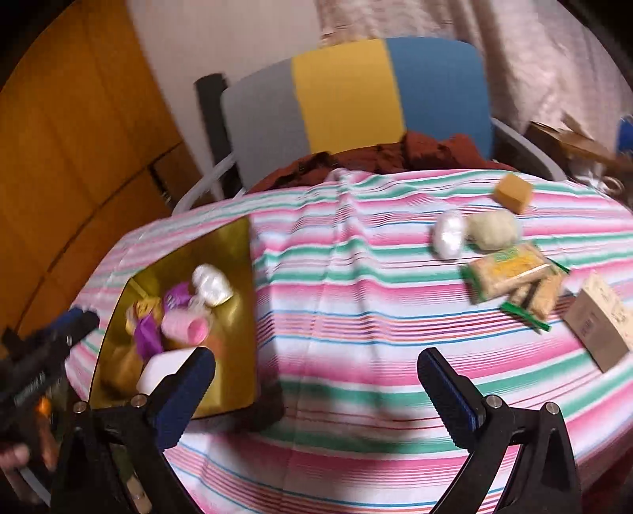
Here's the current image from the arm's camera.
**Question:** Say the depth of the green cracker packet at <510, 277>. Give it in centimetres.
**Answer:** 19.0 centimetres

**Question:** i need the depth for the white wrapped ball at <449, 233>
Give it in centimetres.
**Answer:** 24.9 centimetres

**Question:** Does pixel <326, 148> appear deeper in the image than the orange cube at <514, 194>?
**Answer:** yes

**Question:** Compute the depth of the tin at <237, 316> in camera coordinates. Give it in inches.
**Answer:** 11.1 inches

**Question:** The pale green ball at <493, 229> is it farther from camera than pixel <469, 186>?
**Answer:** no

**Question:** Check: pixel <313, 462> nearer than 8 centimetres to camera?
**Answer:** no

